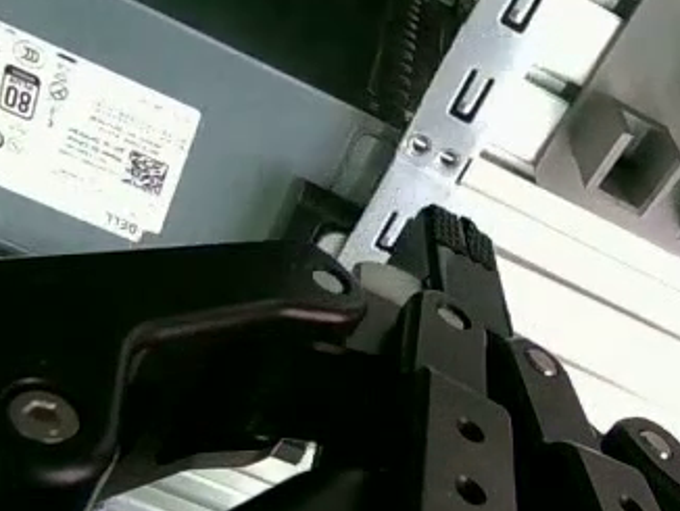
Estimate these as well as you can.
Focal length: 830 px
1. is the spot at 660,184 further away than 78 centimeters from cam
no
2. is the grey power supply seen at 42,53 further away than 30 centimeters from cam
no
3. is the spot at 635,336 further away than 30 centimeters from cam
yes
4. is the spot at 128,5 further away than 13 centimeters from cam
yes
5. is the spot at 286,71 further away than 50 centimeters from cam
no
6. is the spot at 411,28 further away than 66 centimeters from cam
no
